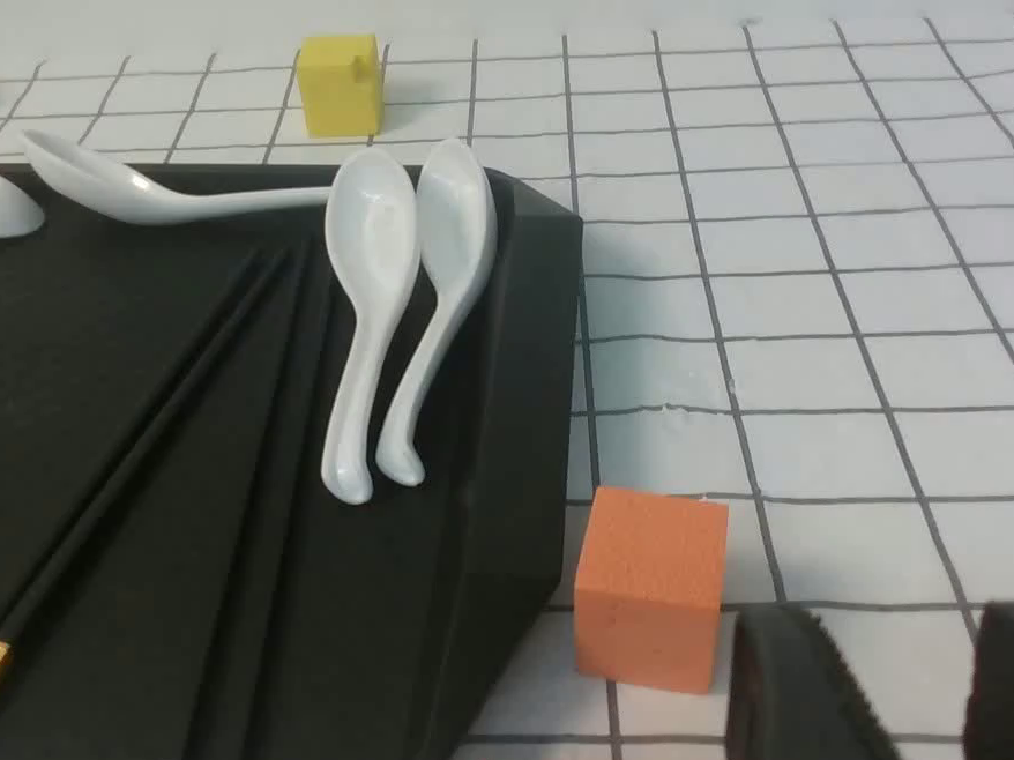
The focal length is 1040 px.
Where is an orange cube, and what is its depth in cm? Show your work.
Location: (647, 587)
Opposite edges: (636, 686), (660, 494)
Apparent size = √((660 - 636)² + (686 - 494)²) = 193 px
Physical size ≈ 4.8 cm
Distance from the camera = focal length × physical size / apparent size = 1040 × 4.8 / 193 = 25.9 cm
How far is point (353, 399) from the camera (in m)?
0.323
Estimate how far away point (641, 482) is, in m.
0.312
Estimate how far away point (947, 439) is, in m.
0.316
